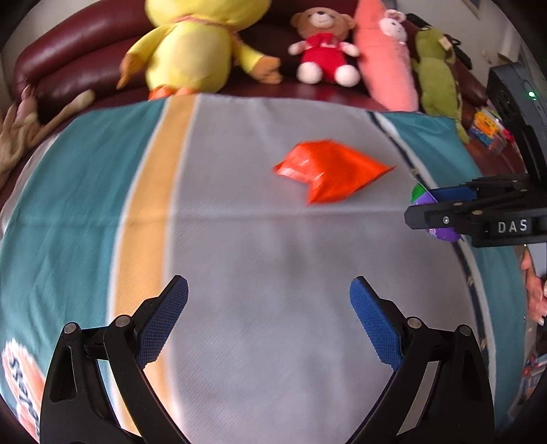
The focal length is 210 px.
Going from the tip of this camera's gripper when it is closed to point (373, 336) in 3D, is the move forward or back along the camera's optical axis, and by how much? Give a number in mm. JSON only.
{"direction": "back", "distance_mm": 55}

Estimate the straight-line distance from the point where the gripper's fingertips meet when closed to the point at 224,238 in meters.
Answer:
0.05

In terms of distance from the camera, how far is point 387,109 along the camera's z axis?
20.54 inches

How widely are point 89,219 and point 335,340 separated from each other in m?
0.24

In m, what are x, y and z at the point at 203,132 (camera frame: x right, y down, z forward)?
(-0.081, -0.114, 0.240)

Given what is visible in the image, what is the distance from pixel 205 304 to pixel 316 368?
8.9 cm

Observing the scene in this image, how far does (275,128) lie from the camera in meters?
0.26

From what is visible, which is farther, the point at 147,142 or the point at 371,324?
the point at 147,142

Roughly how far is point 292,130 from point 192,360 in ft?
0.89

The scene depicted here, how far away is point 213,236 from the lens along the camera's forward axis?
0.533 ft

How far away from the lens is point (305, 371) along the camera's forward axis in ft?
0.37

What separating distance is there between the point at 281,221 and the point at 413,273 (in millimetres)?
139

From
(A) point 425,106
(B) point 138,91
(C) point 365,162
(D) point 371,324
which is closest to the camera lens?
(D) point 371,324

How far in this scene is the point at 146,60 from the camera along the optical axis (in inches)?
12.03

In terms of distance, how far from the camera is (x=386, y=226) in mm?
188

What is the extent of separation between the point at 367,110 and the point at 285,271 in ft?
1.21

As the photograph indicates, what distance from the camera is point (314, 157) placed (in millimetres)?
171

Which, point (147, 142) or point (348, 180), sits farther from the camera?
point (147, 142)

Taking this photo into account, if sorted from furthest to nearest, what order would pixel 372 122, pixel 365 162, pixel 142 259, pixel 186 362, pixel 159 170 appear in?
1. pixel 372 122
2. pixel 159 170
3. pixel 365 162
4. pixel 142 259
5. pixel 186 362

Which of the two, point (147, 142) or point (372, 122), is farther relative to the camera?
point (372, 122)

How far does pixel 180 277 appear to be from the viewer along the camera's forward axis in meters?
0.10

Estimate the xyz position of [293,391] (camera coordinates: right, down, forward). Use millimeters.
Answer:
(17, 112, 104)

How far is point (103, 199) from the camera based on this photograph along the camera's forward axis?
16.9 centimetres

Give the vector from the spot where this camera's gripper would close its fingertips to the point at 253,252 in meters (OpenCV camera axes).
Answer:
(-0.010, -0.012, 0.028)

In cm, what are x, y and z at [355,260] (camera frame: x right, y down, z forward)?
(7.3, 3.2, 16.3)

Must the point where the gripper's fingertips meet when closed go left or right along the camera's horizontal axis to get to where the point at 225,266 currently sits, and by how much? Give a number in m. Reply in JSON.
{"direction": "left", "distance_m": 0.030}

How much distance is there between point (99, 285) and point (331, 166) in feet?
0.71
